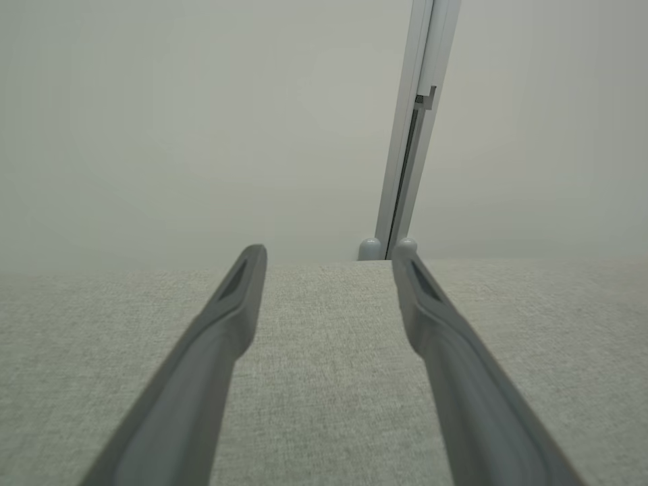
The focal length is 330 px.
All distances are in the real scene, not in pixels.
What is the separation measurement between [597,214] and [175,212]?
0.796 metres

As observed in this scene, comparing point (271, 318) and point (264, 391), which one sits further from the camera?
point (271, 318)

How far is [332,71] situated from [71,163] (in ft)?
1.287

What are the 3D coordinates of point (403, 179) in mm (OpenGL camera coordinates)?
(139, 111, -571)

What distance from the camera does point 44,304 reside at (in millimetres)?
219

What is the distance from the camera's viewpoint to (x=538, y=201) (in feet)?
1.989

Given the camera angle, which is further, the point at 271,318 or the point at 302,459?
the point at 271,318

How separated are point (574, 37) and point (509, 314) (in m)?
0.510

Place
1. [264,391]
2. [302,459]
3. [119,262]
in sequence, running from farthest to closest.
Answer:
[119,262] > [264,391] > [302,459]

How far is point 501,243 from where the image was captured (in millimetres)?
644

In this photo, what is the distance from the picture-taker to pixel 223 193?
1.714 ft

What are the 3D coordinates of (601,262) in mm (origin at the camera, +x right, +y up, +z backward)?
(281, -20, -319)

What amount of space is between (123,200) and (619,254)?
0.983 metres

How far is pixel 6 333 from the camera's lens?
0.192m

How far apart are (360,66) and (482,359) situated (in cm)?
48.2

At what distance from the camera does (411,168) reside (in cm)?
55.1

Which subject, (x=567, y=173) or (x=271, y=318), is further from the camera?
(x=567, y=173)

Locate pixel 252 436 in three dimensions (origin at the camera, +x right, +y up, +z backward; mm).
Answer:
(-30, -81, -141)

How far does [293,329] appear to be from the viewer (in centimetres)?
20.3

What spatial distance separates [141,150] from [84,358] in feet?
1.250

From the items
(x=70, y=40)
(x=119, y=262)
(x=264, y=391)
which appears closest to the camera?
(x=264, y=391)

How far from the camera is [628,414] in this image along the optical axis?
0.153m

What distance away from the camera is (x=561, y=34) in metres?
0.467
